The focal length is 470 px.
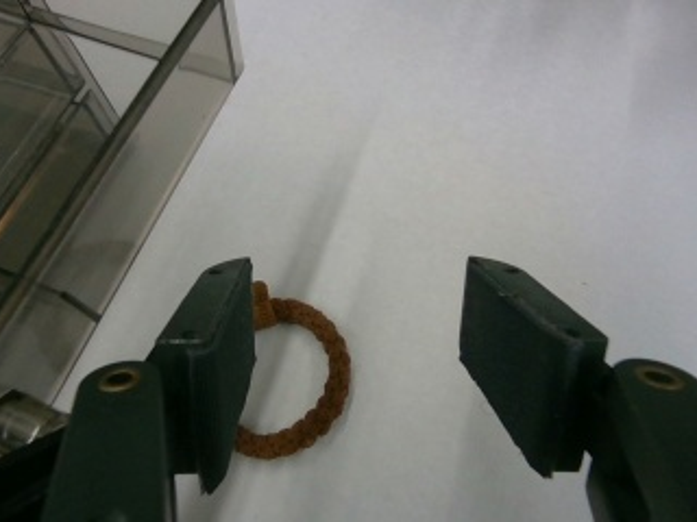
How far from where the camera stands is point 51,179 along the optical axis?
0.534ft

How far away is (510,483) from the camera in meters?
0.151

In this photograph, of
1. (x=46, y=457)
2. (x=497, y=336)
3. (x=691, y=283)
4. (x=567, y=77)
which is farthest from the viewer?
(x=567, y=77)

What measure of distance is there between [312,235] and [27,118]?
0.341 feet

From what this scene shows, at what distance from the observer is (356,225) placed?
18.8 centimetres

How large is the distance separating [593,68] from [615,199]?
71mm

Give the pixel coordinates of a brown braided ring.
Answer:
[319,375]

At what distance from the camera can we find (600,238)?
188 mm

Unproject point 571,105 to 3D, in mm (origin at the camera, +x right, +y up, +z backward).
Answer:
(99, 70, -216)

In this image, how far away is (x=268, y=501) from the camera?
0.479 feet

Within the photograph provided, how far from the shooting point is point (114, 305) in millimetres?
171

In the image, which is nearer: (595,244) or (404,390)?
(404,390)

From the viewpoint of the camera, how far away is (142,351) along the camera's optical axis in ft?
0.538

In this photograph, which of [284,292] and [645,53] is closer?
[284,292]

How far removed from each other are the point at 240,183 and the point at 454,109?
0.328 ft

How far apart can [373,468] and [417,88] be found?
6.38 inches

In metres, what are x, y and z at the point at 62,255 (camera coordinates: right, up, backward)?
(-0.051, 0.001, -0.080)

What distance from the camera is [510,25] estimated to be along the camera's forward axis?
236 millimetres
